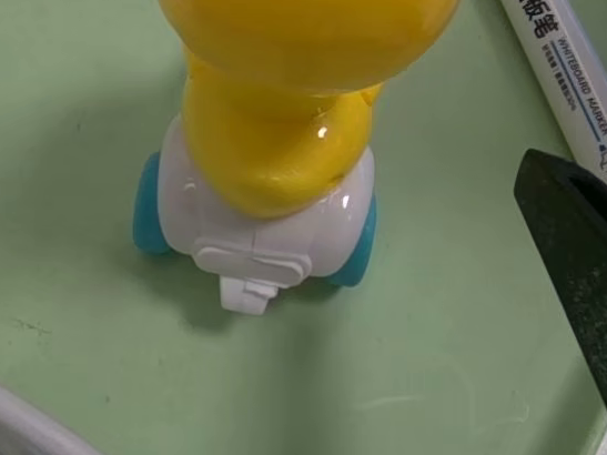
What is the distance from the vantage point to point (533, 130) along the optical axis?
21.1 cm

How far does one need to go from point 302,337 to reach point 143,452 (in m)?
0.047

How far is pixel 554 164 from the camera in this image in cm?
12.0

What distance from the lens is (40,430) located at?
12.5 centimetres

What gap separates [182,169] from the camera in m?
0.154

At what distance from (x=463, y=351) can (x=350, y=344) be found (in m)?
0.028

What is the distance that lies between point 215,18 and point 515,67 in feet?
0.463

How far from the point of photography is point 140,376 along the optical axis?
0.558 ft

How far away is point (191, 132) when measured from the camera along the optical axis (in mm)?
145

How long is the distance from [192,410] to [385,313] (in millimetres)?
54

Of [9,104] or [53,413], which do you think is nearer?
[53,413]

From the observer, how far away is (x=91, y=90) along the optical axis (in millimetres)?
197

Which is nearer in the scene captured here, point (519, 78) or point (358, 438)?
point (358, 438)

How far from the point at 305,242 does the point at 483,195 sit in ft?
0.222

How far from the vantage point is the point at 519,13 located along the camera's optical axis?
0.212 metres

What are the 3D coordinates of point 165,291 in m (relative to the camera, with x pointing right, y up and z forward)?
(-0.035, -0.016, 0.179)

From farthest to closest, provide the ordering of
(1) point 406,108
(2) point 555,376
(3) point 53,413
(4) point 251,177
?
(1) point 406,108, (2) point 555,376, (3) point 53,413, (4) point 251,177

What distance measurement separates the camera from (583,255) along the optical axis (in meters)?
0.108

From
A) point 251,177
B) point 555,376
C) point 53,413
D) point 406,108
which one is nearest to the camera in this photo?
point 251,177

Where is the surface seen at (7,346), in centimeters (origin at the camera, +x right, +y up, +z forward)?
(-7.3, -2.9, 16.8)

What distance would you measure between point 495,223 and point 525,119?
34 mm

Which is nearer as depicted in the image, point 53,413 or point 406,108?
point 53,413

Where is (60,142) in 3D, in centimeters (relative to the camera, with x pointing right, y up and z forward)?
(-6.7, 2.3, 18.9)
